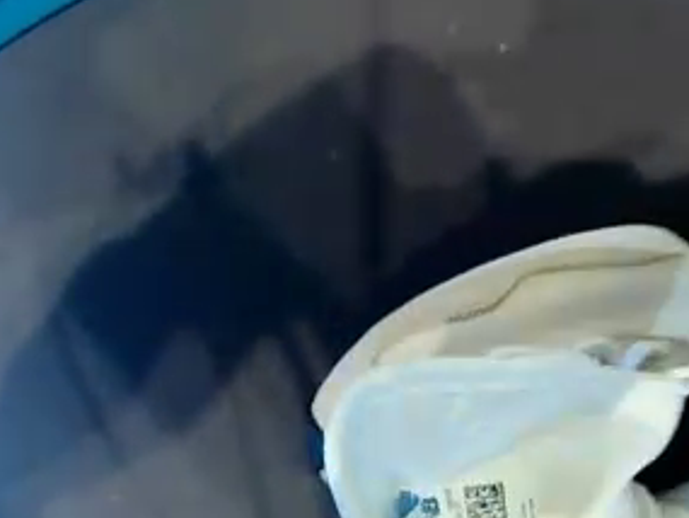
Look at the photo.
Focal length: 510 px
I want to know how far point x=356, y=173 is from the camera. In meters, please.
0.212

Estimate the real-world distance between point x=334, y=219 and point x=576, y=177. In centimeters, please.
9.9

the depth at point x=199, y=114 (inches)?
9.4

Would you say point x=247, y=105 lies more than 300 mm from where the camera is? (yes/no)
No.

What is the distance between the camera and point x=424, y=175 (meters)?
0.202

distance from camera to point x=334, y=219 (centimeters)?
21.5

